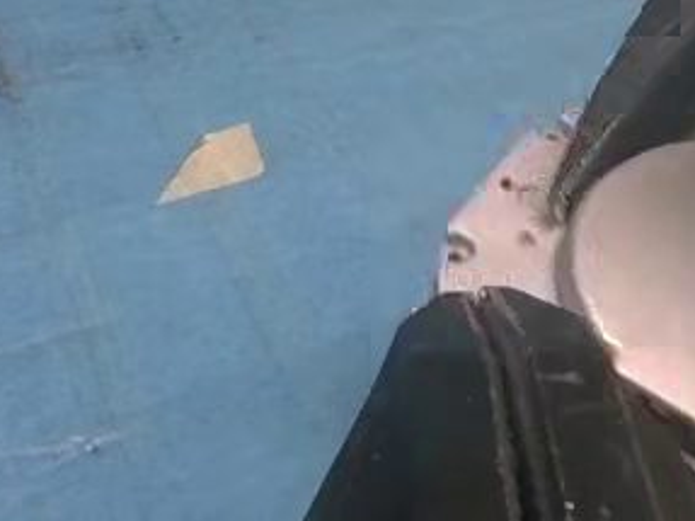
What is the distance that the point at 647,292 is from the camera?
0.140m

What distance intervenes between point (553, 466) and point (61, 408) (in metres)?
0.144

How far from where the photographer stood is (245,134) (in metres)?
0.256

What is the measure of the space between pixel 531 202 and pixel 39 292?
0.381 feet

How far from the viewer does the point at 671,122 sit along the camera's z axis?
0.535 ft

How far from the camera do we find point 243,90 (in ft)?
0.893

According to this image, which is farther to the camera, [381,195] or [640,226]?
[381,195]

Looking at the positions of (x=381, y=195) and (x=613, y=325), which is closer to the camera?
(x=613, y=325)

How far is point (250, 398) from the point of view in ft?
0.622

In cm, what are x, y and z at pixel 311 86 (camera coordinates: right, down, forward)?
(-1.0, -4.9, 27.0)

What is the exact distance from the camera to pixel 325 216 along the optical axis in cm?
22.8

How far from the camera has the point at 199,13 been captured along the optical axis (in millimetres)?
306

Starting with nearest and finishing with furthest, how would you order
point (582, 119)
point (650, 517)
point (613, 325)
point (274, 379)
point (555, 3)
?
point (650, 517) → point (613, 325) → point (582, 119) → point (274, 379) → point (555, 3)

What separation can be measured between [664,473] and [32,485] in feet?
0.458

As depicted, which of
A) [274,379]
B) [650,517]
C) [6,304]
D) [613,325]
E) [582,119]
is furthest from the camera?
[6,304]

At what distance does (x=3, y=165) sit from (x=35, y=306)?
0.190 ft

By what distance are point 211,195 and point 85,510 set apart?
0.090m

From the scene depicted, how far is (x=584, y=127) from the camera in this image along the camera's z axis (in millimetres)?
158

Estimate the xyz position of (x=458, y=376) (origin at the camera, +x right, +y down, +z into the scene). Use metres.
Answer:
(0.009, 0.010, 0.079)

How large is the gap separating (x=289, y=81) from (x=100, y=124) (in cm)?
5.4

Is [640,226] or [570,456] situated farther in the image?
[640,226]

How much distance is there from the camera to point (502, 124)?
9.75 inches

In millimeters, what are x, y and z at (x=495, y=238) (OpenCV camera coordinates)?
(24, -4, 158)
